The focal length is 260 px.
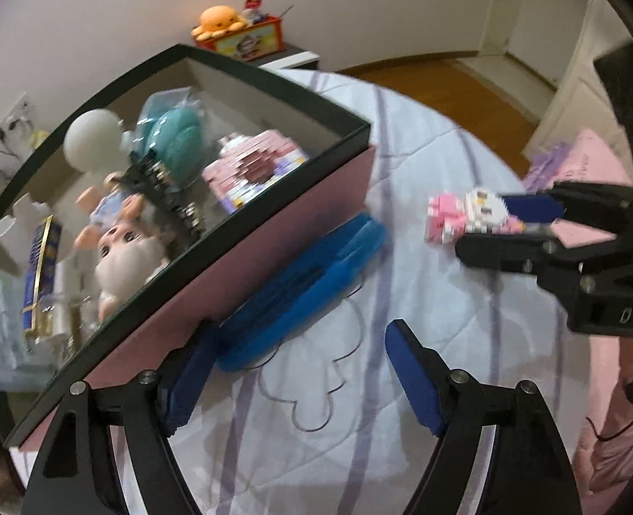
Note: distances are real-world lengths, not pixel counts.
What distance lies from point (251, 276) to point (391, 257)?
0.075 metres

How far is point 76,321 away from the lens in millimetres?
96

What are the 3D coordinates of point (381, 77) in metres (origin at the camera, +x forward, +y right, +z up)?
(1.405, 0.449, 1.165)

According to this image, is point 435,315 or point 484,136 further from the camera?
point 484,136

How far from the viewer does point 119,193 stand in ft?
0.367

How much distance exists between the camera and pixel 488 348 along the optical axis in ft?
0.383

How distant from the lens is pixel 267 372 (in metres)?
0.119

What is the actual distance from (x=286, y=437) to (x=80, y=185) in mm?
270

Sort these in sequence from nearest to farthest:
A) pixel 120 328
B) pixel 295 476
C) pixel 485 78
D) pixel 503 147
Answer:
pixel 120 328, pixel 295 476, pixel 503 147, pixel 485 78

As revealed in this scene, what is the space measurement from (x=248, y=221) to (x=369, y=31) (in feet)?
5.786

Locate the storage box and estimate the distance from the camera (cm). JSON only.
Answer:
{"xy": [273, 245], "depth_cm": 10.8}

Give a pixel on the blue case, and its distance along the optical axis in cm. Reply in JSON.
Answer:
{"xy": [303, 288], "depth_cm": 12.4}

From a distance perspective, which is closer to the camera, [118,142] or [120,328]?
[120,328]

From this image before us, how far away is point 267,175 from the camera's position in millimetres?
130

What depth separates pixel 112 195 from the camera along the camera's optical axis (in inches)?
4.34

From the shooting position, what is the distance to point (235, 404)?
0.113 metres

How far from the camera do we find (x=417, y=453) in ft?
0.324

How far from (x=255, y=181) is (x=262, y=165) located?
0.012m

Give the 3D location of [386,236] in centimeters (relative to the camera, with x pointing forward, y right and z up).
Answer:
(14.5, 3.9, 1.1)

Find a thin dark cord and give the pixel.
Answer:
(317, 429)
